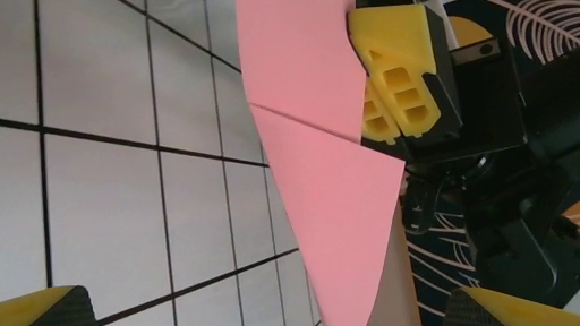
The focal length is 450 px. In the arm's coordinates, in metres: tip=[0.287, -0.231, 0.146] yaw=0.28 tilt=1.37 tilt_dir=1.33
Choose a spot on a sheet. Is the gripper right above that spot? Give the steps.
Sheet: at (295, 7)
Where the gripper would land: left of the picture
Gap right in the picture ≈ 0.004 m
Gap up in the picture ≈ 0.093 m
Picture right, in the arm's axes = (cos(yaw), sin(yaw)) = (cos(0.28), sin(0.28)) = (0.961, 0.276)
Picture up, in the arm's axes = (-sin(yaw), cos(yaw)) = (-0.276, 0.961)
Move = gap right × picture right + gap up × picture up = 0.004 × (0.961, 0.276) + 0.093 × (-0.276, 0.961) = (-0.022, 0.090) m
Target = tip + move = (0.287, -0.231) + (-0.022, 0.090) = (0.265, -0.141) m
Length of the move = √((-0.022)² + 0.090²) = 0.093 m
Lined up (within 0.02 m)? 0.093 ≥ 0.02, so no
